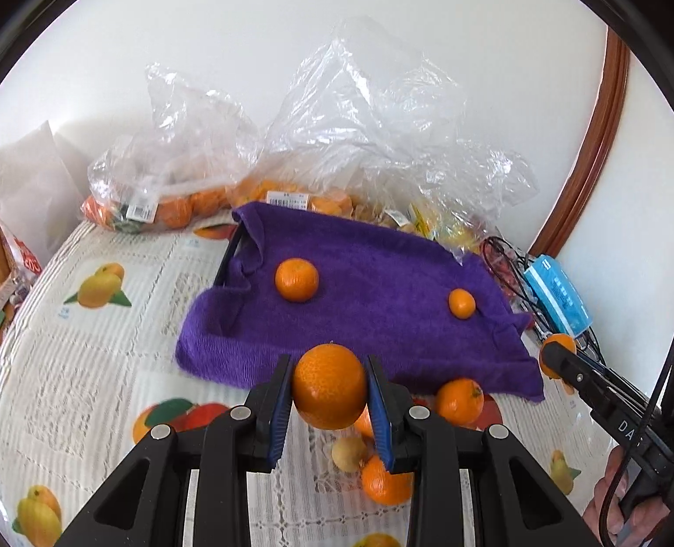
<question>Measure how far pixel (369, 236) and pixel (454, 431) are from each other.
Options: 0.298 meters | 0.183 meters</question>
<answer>0.298 meters</answer>
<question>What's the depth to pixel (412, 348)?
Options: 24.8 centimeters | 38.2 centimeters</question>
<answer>24.8 centimeters</answer>
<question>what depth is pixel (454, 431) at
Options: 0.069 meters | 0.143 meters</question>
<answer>0.069 meters</answer>
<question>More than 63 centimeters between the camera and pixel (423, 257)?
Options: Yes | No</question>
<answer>No</answer>
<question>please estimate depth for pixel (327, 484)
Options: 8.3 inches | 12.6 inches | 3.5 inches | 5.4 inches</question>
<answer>5.4 inches</answer>
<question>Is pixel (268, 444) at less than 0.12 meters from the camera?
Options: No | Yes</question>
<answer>Yes</answer>
